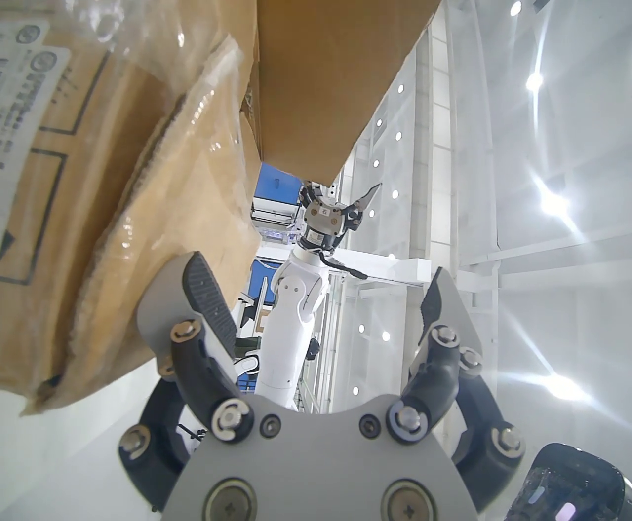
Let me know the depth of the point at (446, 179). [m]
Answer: That's 5.198 meters.
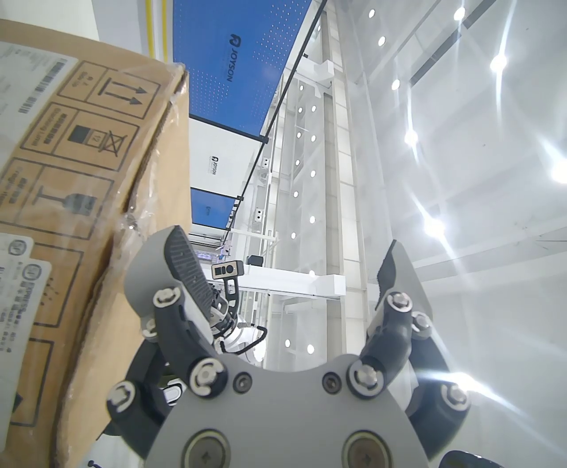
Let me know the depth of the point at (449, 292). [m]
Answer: That's 3.677 meters.
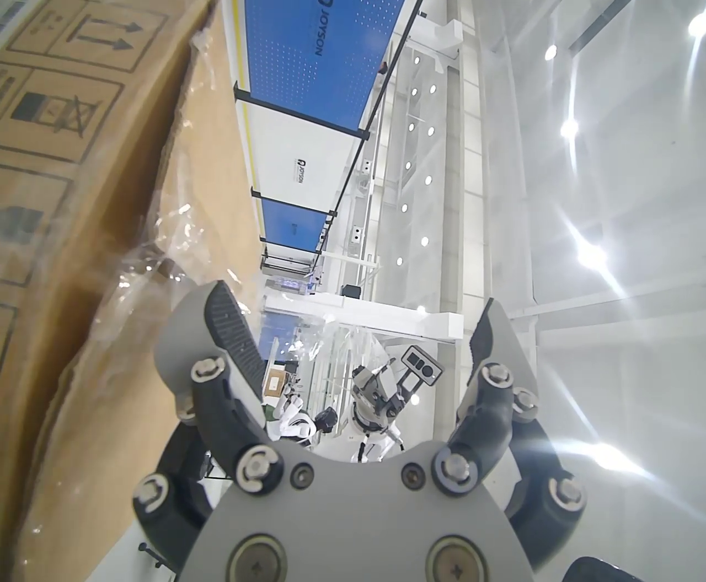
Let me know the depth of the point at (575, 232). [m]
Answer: That's 3.869 meters.
